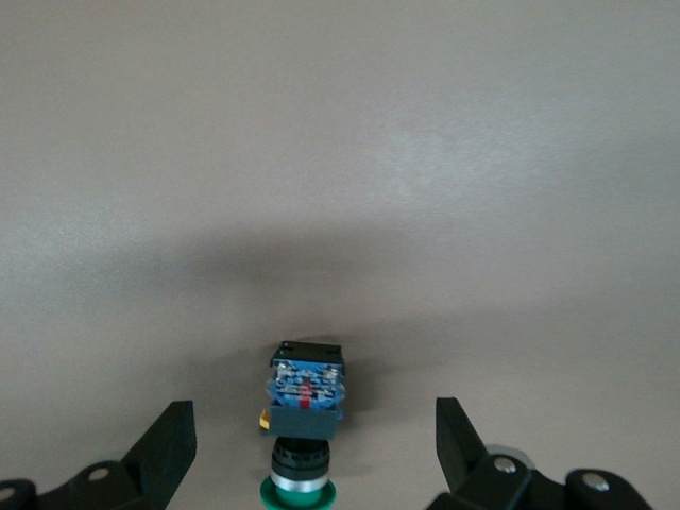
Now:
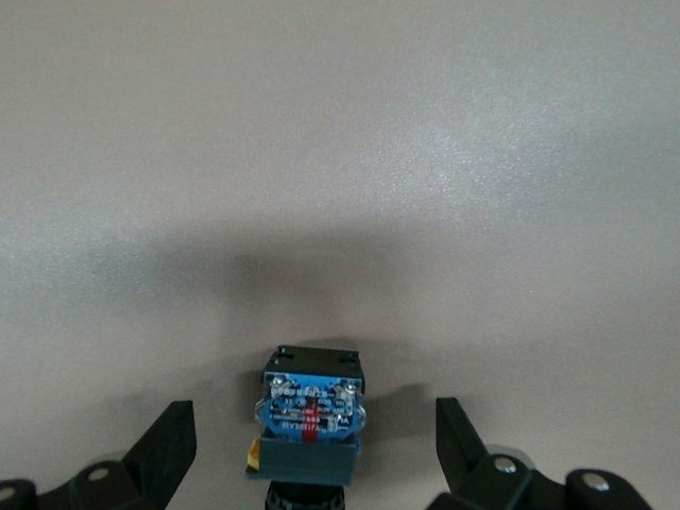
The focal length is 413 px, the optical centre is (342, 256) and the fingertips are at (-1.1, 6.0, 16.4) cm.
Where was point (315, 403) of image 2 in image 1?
[309, 381]
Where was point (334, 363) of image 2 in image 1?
[322, 354]
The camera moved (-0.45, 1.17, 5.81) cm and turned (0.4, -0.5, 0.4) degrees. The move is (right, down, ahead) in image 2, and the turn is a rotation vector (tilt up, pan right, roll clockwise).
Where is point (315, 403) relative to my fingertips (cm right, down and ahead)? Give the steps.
Same point in image 1: (309, 381)
Lens distortion: small
Corrected for the turn = (309, 381) rotated by (-0.4, 0.5, -0.4) degrees = (313, 384)
Parallax in y = 384 - 403 = -19 px
Pixels from centre = 384 - 256 = 128 px
Depth = (focal length × move down - pixels from centre × move ahead) / parallax = (413 × 1.17 - 128 × 5.81) / (-19) = (483.21 - 743.68) / (-19) = -260.47 / (-19) = 13.7 cm
Right of the camera = (x - centre x) × depth / focal length = (315 - 342) × 13.7 / 413 = -0.9 cm
Down from the camera = (y - centre y) × depth / focal length = (403 - 256) × 13.7 / 413 = 4.9 cm
Offset = (right, down, depth) - fingertips = (-0.9, 4.9, 13.7) - (-1.1, 6.0, 16.4) = (0.2, -1.1, -2.7) cm
Would closing now pinch that exact spot? maybe
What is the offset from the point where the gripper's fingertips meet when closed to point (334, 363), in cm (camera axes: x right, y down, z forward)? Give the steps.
Same point in image 1: (322, 354)
Lens distortion: small
Corrected for the turn = (322, 354) rotated by (-0.4, 0.5, -0.4) degrees = (326, 357)
Parallax in x = 326 - 334 = -8 px, too small to triangulate
Depth by eye ≈ 14.8 cm
Right of the camera = (x - centre x) × depth / focal length = (334 - 342) × 14.8 / 413 = -0.3 cm
Down from the camera = (y - centre y) × depth / focal length = (363 - 256) × 14.8 / 413 = 3.8 cm
Offset = (right, down, depth) - fingertips = (-0.3, 3.8, 14.8) - (-1.1, 6.0, 16.4) = (0.8, -2.2, -1.6) cm
Would closing now pinch that exact spot? no
